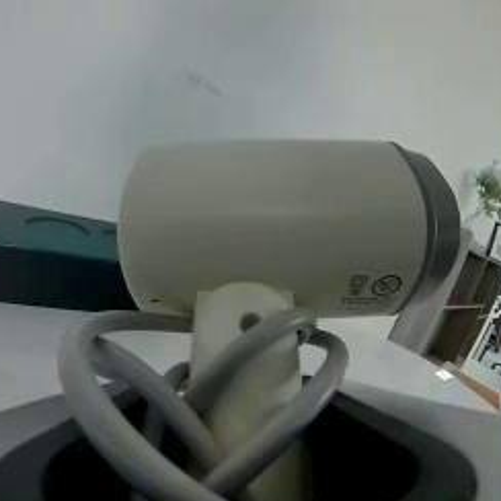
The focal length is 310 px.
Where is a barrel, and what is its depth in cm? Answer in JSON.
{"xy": [280, 224], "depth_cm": 10.2}
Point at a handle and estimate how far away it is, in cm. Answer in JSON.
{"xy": [249, 401], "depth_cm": 8.9}
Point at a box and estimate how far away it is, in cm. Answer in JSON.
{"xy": [48, 255], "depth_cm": 29.7}
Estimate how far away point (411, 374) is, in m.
0.428
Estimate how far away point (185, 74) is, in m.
0.438
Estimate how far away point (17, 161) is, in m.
0.369
